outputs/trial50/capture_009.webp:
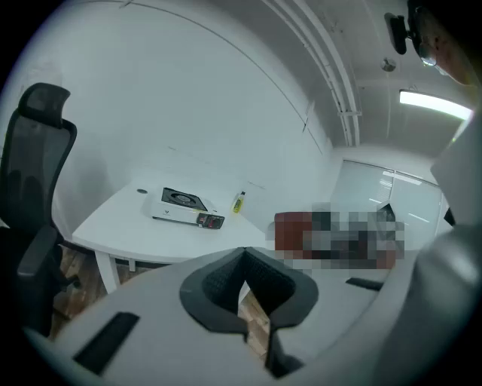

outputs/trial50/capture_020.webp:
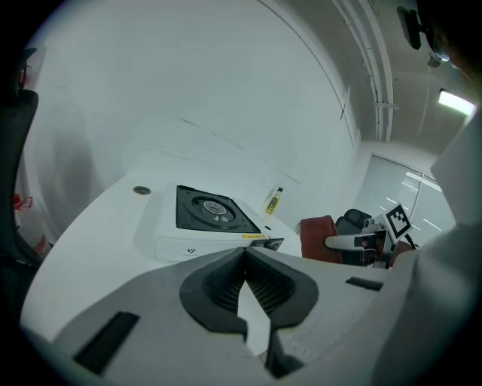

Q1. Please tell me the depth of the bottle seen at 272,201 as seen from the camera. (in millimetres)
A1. 801 millimeters

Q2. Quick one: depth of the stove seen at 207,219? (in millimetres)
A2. 247 millimeters

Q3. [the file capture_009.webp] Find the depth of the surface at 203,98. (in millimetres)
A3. 671 millimeters

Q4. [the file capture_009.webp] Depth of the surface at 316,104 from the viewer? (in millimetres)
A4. 1393 millimeters

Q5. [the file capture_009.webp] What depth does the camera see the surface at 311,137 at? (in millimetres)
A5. 1515 millimeters

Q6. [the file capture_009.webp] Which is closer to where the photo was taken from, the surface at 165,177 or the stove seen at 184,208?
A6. the stove seen at 184,208

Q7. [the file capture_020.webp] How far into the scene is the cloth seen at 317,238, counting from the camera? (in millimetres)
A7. 203 millimeters

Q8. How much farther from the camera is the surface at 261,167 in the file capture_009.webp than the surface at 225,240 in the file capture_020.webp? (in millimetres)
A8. 928 millimeters

